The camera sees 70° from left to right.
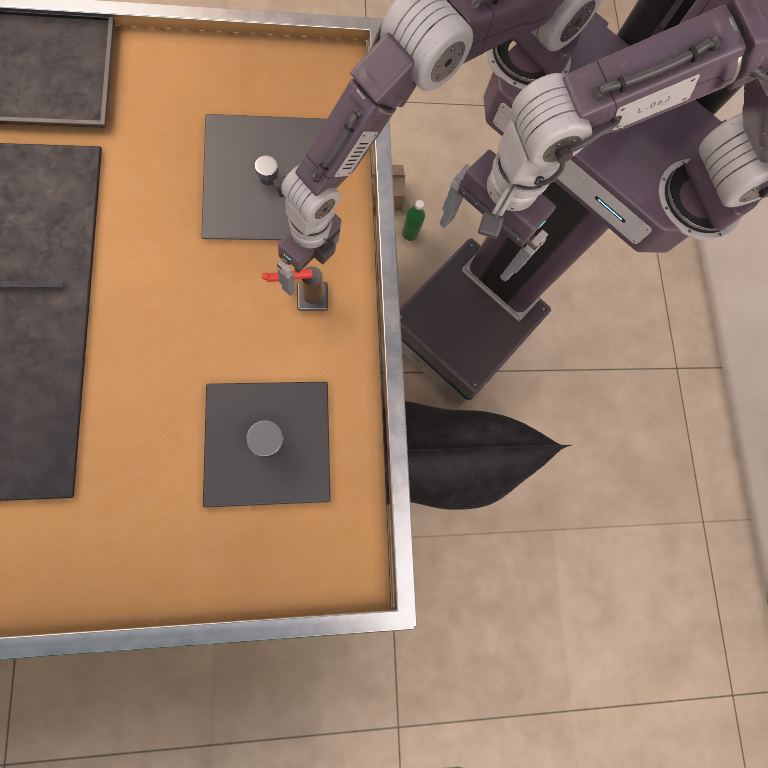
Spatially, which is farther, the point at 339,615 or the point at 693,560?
the point at 693,560

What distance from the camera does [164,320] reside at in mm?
1195

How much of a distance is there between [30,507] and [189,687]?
98.9 cm

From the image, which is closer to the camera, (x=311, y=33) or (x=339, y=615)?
(x=339, y=615)

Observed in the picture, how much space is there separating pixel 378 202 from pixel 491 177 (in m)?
0.674

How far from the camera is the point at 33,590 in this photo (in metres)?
1.047

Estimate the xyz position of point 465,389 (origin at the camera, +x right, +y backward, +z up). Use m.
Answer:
(0.278, -1.860, -0.019)

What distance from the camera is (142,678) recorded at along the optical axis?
1.735 metres

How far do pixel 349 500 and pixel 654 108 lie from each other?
0.873 meters

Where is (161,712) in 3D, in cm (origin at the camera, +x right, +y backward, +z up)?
(-70.2, -172.0, -103.7)

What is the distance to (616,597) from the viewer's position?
1.964m

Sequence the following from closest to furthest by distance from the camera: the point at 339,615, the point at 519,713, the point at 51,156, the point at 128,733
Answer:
the point at 339,615, the point at 51,156, the point at 128,733, the point at 519,713

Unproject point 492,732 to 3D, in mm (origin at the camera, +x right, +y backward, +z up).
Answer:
(362, -1816, -1162)

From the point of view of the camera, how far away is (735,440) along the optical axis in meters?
2.158

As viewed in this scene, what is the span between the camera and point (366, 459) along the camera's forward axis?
1.176 metres

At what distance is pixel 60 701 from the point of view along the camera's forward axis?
169.6 centimetres

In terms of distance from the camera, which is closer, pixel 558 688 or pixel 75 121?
pixel 75 121

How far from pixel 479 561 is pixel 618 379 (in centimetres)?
90.5

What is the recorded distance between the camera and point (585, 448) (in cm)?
207.9

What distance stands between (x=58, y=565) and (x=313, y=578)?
1.623 feet

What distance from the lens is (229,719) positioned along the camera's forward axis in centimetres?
173.7

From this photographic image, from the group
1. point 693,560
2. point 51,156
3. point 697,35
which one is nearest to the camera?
point 697,35

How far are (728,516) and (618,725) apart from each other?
86.7 cm
